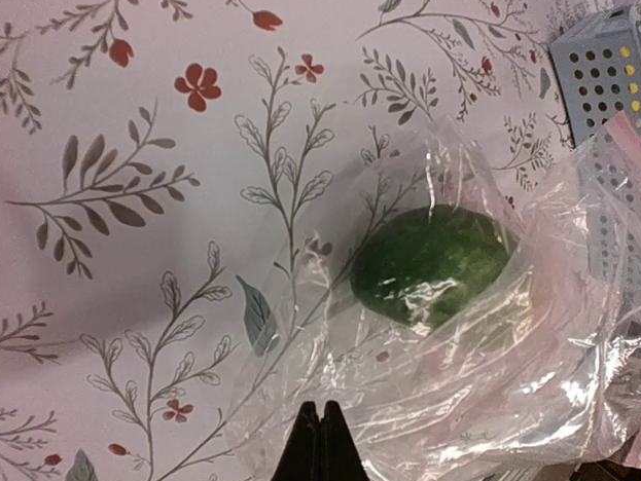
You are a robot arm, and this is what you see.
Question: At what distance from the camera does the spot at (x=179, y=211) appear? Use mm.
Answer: 114 mm

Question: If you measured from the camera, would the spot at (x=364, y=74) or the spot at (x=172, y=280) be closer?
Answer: the spot at (x=172, y=280)

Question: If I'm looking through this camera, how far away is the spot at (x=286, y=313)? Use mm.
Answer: 140 mm

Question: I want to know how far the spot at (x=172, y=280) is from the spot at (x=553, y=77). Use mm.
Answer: 319 mm

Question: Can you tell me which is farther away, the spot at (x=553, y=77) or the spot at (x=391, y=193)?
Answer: the spot at (x=553, y=77)

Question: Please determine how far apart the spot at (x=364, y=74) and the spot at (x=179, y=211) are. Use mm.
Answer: 97 mm

